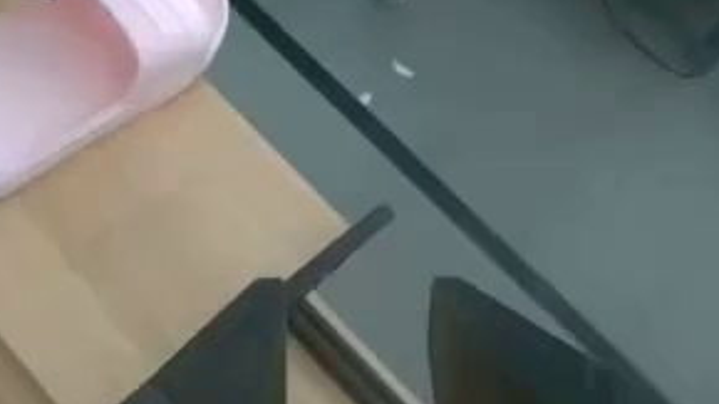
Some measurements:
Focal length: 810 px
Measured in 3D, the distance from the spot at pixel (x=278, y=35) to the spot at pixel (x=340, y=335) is 5.0 feet.
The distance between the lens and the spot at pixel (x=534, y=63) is 7.8 feet.
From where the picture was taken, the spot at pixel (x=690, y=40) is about 9.0 feet away.
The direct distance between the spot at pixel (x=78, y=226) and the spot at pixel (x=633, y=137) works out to 7.1 feet.
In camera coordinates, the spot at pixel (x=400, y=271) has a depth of 5.8 feet.
